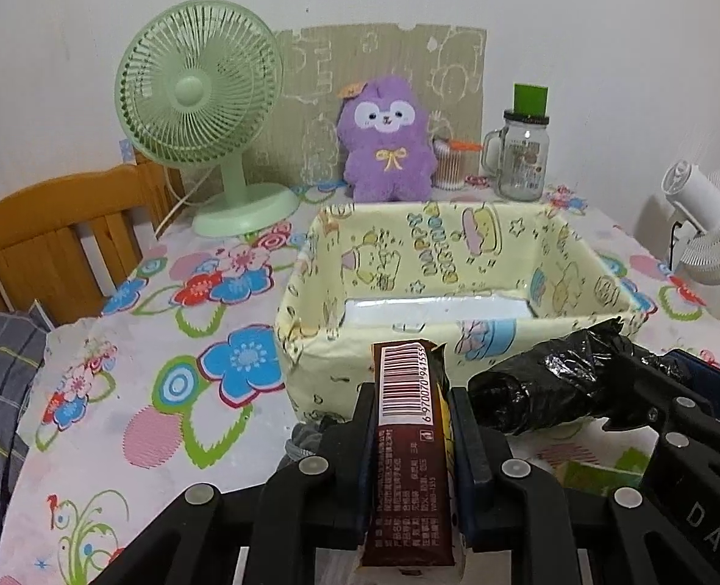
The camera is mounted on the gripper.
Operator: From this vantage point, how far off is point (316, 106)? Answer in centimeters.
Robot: 57.7 cm
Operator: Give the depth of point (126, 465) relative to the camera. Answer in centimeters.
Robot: 21.3 cm
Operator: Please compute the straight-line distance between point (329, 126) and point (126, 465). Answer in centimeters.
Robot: 56.9 cm
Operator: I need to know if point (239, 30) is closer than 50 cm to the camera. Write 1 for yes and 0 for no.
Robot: 1
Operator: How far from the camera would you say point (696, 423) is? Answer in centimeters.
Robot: 6.9 cm
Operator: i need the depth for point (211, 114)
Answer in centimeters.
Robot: 37.3 cm
